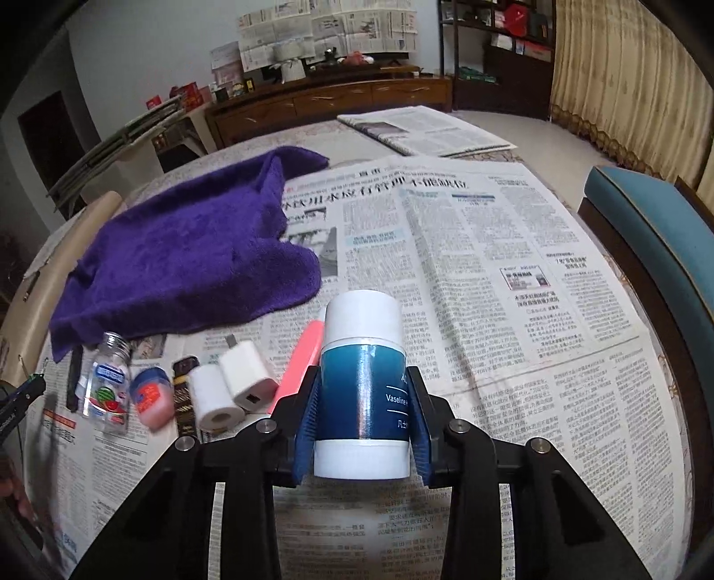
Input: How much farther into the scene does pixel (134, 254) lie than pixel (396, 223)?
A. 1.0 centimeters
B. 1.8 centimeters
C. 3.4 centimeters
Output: C
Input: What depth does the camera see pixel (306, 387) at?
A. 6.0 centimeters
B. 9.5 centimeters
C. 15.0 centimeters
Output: B
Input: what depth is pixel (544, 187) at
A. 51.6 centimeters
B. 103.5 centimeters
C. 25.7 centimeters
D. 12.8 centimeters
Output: C
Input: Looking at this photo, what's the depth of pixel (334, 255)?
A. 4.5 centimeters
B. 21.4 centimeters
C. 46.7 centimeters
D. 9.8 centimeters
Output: B
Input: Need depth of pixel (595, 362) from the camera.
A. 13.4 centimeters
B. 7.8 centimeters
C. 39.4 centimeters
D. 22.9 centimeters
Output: A
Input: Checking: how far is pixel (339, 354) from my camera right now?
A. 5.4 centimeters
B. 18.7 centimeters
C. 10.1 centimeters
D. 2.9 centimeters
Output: C
